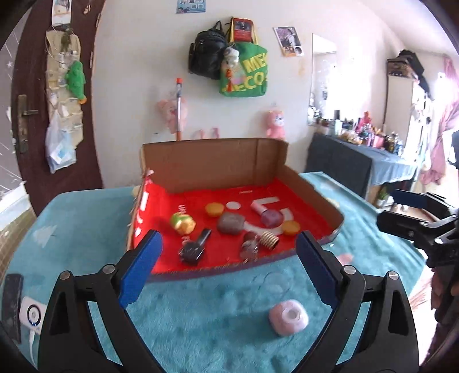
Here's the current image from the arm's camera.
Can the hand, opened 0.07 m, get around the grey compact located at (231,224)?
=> Yes
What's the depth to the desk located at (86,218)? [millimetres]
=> ~318 mm
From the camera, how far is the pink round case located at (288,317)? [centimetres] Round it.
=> ~16 cm
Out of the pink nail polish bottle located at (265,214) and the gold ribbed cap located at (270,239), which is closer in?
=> The gold ribbed cap
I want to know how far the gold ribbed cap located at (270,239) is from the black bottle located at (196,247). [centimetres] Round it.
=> ~12 cm
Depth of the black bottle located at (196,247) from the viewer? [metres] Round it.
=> ~0.27 m
